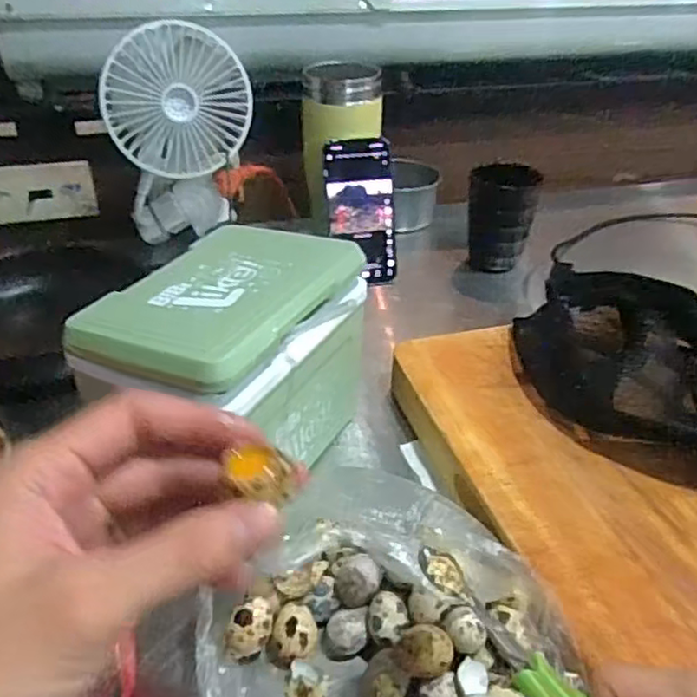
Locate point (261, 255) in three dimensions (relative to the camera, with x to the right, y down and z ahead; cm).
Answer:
(-6.1, -6.5, 46.1)

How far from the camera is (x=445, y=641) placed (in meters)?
0.342

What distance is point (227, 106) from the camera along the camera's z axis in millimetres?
653

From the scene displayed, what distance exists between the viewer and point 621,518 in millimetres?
414

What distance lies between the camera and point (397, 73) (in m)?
0.838

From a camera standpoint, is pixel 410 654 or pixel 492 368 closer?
pixel 410 654

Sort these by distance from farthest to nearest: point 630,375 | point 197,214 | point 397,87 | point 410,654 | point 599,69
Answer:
point 599,69 > point 397,87 > point 197,214 > point 630,375 > point 410,654

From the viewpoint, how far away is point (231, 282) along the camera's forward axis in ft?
1.403

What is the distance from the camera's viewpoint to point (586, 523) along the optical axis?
408mm

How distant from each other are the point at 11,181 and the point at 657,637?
30.31 inches

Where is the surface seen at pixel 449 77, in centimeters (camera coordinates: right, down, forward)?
(13.3, -35.7, 87.4)

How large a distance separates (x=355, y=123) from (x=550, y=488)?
0.450 meters

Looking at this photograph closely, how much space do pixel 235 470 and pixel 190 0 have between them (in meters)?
0.650

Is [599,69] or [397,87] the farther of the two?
[599,69]

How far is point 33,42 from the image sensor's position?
0.690 meters

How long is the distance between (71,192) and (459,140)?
1.701ft

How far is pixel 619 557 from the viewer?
388 millimetres

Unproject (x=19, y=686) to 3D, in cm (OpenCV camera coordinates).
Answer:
(-8.5, 8.7, 17.1)

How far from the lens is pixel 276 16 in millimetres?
737

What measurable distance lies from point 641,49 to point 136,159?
74.0 centimetres

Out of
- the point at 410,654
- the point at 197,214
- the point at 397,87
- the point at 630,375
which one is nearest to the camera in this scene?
the point at 410,654

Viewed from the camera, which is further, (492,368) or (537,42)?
(537,42)

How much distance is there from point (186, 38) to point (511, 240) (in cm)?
39.7
